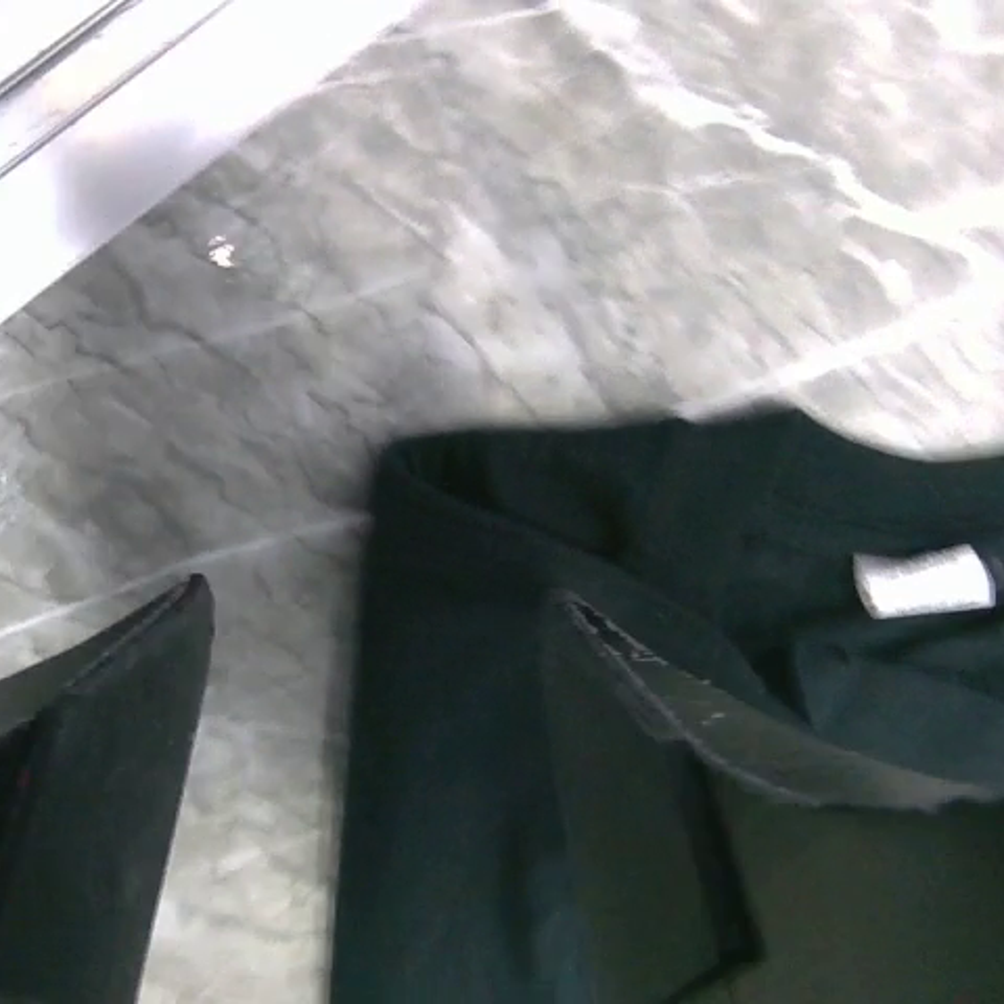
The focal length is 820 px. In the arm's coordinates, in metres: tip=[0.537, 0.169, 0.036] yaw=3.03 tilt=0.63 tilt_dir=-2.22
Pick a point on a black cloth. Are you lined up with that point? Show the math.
Black cloth: at (592, 887)
Where the gripper would land if lowered vertically: (350, 571)
Gap right in the picture ≈ 0.012 m
Gap up in the picture ≈ -0.018 m
Picture right, in the arm's axes = (cos(yaw), sin(yaw)) = (cos(3.03), sin(3.03)) = (-0.994, 0.111)
Picture up, in the arm's axes = (-sin(yaw), cos(yaw)) = (-0.111, -0.994)
Move = gap right · picture right + gap up · picture up = 0.012 · (-0.994, 0.111) + (-0.018) · (-0.111, -0.994) = (-0.010, 0.019) m
Goal = tip + move = (0.537, 0.169) + (-0.010, 0.019) = (0.527, 0.188) m
Length of the move = √((-0.010)² + 0.019²) = 0.021 m
Lined up (within 0.02 m)? 0.021 ≥ 0.02, so no
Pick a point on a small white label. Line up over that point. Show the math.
Small white label: at (946, 580)
Where the gripper would land if lowered vertically: (350, 571)
Gap right in the picture ≈ 0.150 m
Gap up in the picture ≈ -0.018 m
Picture right, in the arm's axes = (cos(yaw), sin(yaw)) = (cos(3.03), sin(3.03)) = (-0.994, 0.111)
Picture up, in the arm's axes = (-sin(yaw), cos(yaw)) = (-0.111, -0.994)
Move = gap right · picture right + gap up · picture up = 0.150 · (-0.994, 0.111) + (-0.018) · (-0.111, -0.994) = (-0.147, 0.035) m
Goal = tip + move = (0.537, 0.169) + (-0.147, 0.035) = (0.390, 0.204) m
Length of the move = √((-0.147)² + 0.035²) = 0.151 m
Lined up before the move (within 0.02 m)? 0.151 ≥ 0.02, so no
